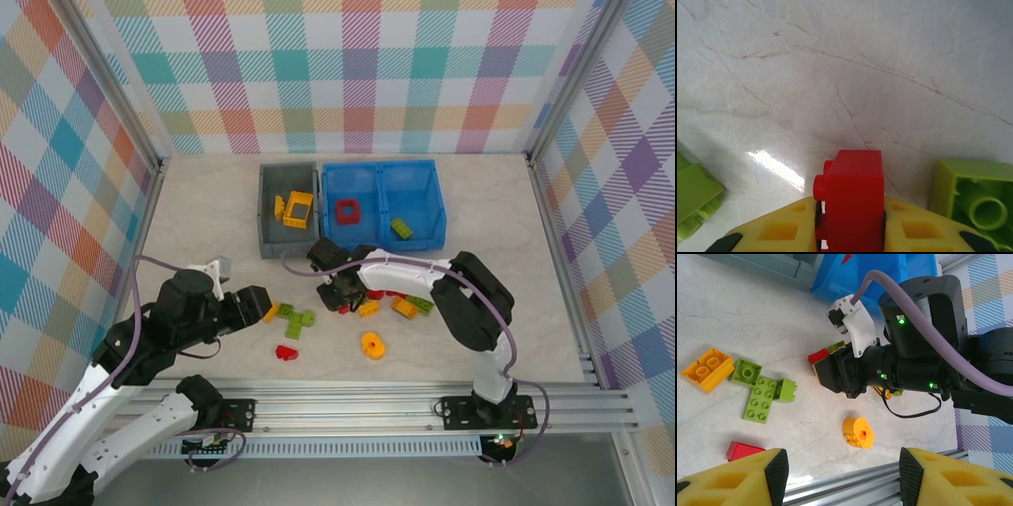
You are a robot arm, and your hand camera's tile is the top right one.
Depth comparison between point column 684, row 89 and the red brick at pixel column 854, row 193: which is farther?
point column 684, row 89
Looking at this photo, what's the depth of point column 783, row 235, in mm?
71
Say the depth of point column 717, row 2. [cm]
9.7
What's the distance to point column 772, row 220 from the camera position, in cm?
7.0
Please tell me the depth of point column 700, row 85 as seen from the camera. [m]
0.105
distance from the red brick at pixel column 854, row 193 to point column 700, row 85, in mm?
89
